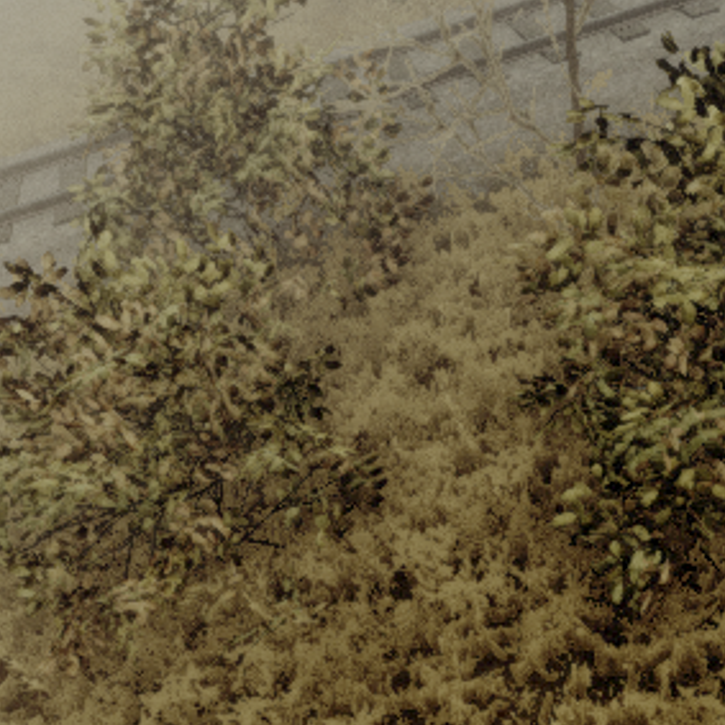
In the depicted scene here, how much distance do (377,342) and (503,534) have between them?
275 cm

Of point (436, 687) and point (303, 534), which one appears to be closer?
point (436, 687)

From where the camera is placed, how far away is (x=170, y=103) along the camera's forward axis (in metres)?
8.25

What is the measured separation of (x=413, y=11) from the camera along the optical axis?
585 inches

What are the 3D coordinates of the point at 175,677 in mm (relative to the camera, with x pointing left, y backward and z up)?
(1310, -5721, -2261)

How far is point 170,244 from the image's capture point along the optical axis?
8831 mm

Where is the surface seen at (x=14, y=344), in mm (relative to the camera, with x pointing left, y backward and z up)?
(2376, -5904, 81)

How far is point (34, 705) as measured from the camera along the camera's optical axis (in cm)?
664

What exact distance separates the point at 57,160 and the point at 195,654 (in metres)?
9.31

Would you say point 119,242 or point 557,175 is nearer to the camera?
point 119,242

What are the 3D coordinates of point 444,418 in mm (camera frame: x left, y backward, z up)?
(-802, -7711, -571)

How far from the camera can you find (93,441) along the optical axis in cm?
583

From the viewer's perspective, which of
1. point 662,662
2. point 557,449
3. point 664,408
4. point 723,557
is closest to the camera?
point 664,408

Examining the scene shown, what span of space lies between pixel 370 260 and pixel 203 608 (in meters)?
4.66

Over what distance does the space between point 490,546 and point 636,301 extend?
2352 mm

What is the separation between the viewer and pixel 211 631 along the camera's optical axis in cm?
647

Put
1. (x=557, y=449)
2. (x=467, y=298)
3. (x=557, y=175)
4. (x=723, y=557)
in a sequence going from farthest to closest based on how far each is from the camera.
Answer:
1. (x=557, y=175)
2. (x=467, y=298)
3. (x=557, y=449)
4. (x=723, y=557)

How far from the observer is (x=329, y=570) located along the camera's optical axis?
6.34 metres

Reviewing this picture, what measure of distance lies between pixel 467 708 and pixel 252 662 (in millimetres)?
1738

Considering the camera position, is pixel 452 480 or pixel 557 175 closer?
pixel 452 480

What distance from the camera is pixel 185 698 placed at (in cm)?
573

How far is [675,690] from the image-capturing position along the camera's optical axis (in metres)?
5.31

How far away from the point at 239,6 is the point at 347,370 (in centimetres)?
386
